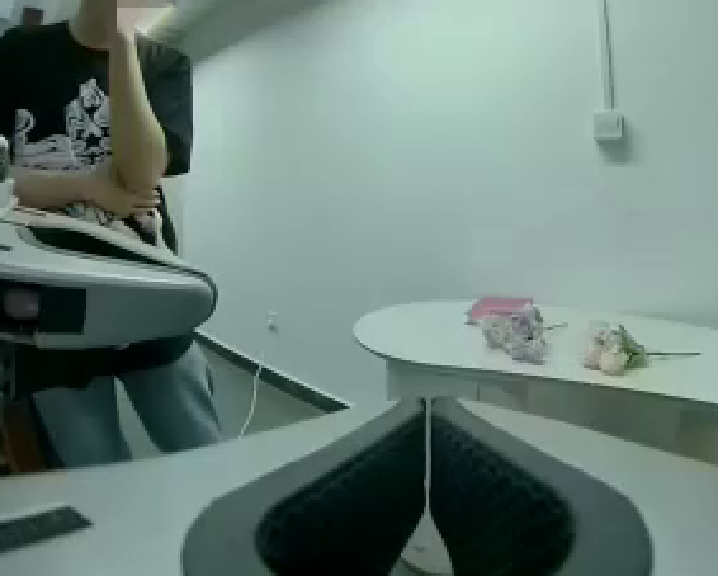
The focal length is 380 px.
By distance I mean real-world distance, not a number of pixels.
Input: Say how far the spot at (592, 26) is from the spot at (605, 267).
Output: The direct distance between the spot at (592, 26) and the spot at (605, 267) works out to 30.8 inches.
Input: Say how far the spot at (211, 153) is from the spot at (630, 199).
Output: The direct distance between the spot at (211, 153) and the spot at (630, 199) works out to 103.3 inches.
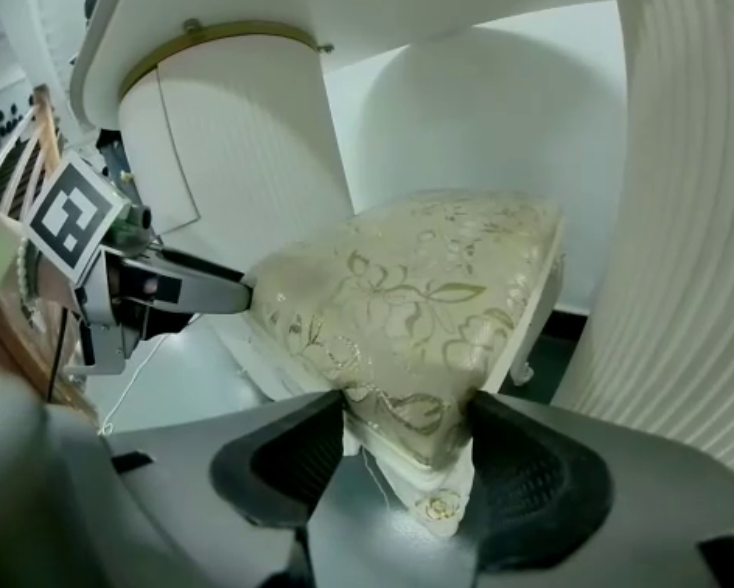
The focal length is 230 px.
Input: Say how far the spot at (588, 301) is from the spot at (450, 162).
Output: The direct distance between the spot at (588, 301) and the spot at (450, 162) works out to 19.4 inches.
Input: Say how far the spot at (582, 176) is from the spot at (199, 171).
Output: The direct distance between the spot at (582, 176) and the spot at (199, 171) works out to 26.1 inches.
